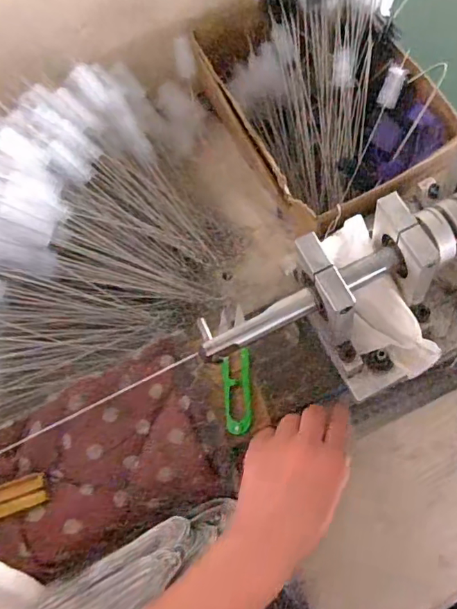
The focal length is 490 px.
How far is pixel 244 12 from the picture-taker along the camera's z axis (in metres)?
0.540

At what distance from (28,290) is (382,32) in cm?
42.5

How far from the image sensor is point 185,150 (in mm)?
576

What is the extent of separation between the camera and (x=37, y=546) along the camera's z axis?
0.418 m

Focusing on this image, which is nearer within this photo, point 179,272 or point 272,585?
point 272,585

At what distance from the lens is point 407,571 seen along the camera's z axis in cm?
40.0

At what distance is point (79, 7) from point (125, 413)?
0.407 m

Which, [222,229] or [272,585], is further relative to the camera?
[222,229]

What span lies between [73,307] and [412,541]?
37.2cm

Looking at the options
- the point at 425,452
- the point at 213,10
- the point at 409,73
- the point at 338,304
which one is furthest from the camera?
the point at 213,10

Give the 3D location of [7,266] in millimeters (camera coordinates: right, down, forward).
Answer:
(-179, -32, 467)

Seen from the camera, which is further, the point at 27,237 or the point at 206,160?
the point at 206,160

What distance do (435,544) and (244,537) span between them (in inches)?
7.37

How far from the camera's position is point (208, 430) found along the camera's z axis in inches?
16.15

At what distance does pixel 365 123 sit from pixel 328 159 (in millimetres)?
54

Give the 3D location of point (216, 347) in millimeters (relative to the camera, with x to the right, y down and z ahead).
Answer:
(-4, 29, 344)

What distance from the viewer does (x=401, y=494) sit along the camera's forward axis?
1.392 ft

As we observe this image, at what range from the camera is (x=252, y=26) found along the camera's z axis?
0.542 m

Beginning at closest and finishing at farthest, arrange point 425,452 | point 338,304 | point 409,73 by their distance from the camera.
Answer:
point 338,304, point 425,452, point 409,73

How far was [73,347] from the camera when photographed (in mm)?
488

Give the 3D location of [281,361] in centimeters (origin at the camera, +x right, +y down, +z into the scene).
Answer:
(5.3, 5.1, 44.0)

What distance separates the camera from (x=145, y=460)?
1.367 feet

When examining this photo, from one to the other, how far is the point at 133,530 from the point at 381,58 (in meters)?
0.505
